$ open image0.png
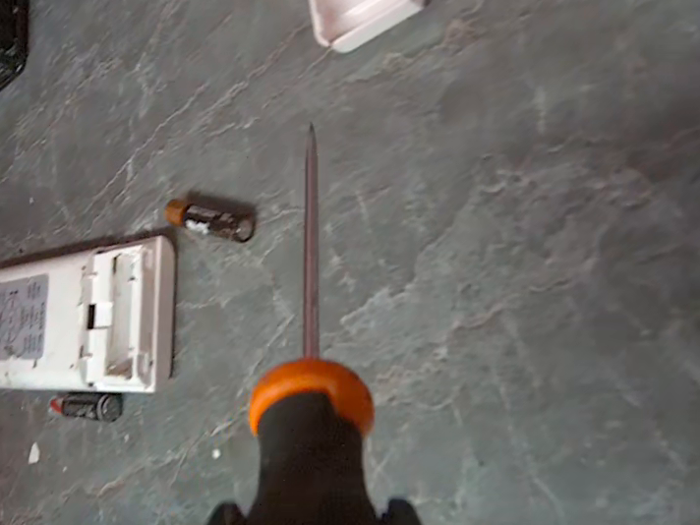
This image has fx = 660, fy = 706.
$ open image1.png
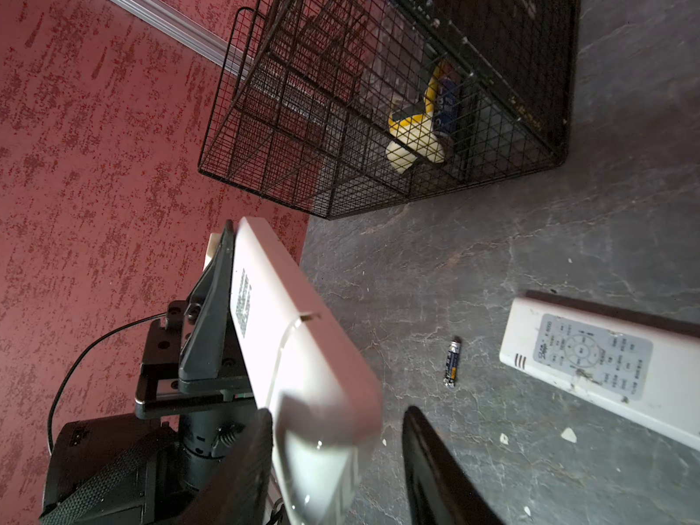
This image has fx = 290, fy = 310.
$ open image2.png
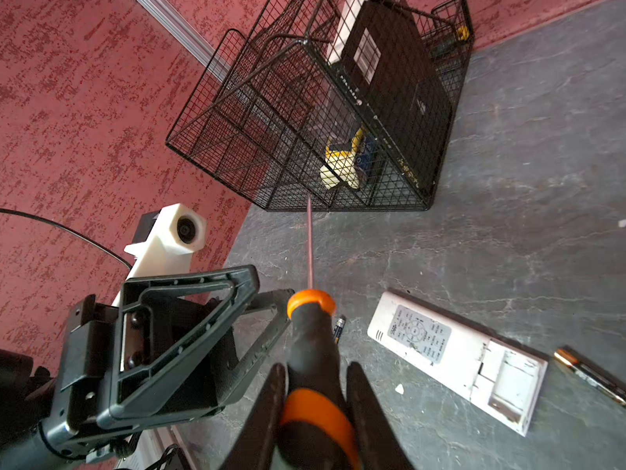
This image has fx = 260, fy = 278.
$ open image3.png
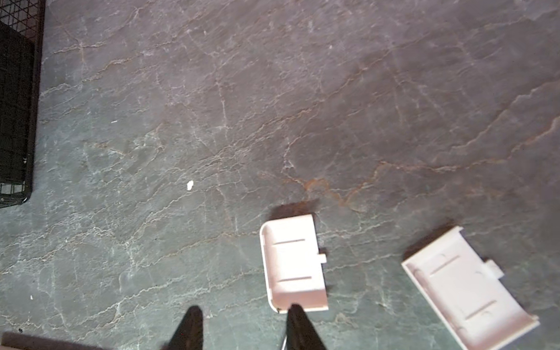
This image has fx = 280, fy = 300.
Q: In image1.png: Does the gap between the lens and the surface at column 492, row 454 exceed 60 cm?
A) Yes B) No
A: B
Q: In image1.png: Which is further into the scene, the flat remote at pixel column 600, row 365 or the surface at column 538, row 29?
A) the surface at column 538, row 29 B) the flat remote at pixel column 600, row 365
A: A
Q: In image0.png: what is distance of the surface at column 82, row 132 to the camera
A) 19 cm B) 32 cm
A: B
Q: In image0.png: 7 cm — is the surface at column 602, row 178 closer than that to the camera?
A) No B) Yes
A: A
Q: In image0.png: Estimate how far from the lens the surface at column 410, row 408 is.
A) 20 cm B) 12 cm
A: A
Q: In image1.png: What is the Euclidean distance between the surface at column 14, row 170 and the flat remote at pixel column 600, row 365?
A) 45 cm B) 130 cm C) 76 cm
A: C
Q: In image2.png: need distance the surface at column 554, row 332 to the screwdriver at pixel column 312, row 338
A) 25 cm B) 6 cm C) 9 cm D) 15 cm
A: A
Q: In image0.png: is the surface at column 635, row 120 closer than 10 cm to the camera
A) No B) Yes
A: A
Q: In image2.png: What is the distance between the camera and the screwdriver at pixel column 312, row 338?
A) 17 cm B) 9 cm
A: B
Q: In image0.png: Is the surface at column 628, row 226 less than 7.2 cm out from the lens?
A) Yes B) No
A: B
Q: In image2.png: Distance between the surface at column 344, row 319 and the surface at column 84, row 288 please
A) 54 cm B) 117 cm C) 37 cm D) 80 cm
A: A
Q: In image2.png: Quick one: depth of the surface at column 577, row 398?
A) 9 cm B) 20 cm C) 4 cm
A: B
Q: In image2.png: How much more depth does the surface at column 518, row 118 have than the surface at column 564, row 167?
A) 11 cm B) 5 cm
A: B
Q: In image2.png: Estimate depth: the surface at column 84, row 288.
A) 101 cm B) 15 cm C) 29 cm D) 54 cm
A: D
